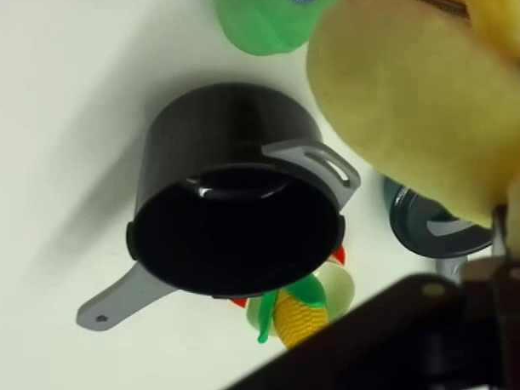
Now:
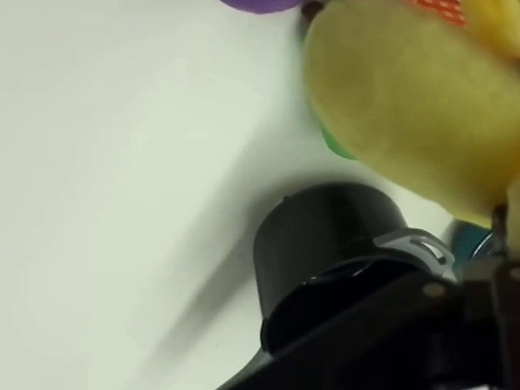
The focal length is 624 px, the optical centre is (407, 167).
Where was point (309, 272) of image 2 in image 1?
[180, 176]
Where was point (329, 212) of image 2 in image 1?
[229, 117]
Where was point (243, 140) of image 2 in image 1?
[134, 20]
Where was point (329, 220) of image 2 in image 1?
[221, 122]
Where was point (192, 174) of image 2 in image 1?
[73, 54]
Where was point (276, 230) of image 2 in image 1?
[163, 128]
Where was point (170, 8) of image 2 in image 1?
out of view
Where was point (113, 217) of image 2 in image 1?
out of view
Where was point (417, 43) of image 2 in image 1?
moved
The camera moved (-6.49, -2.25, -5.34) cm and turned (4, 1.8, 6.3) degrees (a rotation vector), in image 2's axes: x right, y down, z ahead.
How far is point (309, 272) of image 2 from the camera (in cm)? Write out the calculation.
In image 1: (180, 176)
Lens distortion: small
Corrected for the turn = (180, 176) rotated by (-4, -1.8, -6.3) degrees = (161, 246)
Parallax in x = 161 - 309 = -148 px
Pixels from centre = 161 - 407 = -246 px
Depth = (focal length × move right - pixels from centre × move ahead) / parallax = (624 × (-6.49) - (-246) × (-5.34)) / (-148) = (-4049.76 - 1313.64) / (-148) = -5363.4 / (-148) = 36.2 cm
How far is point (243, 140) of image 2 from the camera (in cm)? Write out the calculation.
In image 1: (134, 20)
Lens distortion: small
Corrected for the turn = (134, 20) rotated by (-4, -1.8, -6.3) degrees = (102, 95)
Parallax in x = 102 - 243 = -141 px
Pixels from centre = 102 - 407 = -305 px
Depth = (focal length × move right - pixels from centre × move ahead) / parallax = (624 × (-6.49) - (-305) × (-5.34)) / (-141) = (-4049.76 - 1628.7) / (-141) = -5678.46 / (-141) = 40.3 cm
